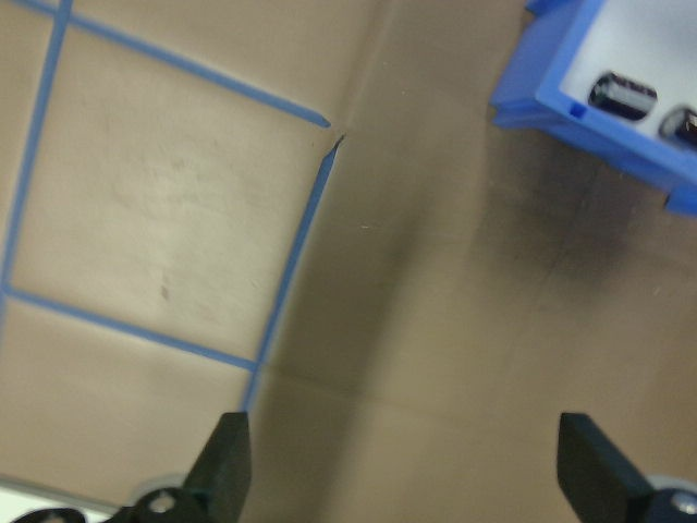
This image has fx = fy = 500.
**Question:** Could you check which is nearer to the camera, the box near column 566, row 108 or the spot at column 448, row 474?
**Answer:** The box near column 566, row 108

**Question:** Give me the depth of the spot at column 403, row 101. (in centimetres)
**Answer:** 43.8 cm

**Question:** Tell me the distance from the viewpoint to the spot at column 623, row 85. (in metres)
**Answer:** 0.423 m

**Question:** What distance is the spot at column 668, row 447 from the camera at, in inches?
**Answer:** 21.2 in

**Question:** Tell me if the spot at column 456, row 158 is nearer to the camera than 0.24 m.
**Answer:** No

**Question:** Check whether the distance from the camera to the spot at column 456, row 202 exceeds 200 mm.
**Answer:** Yes

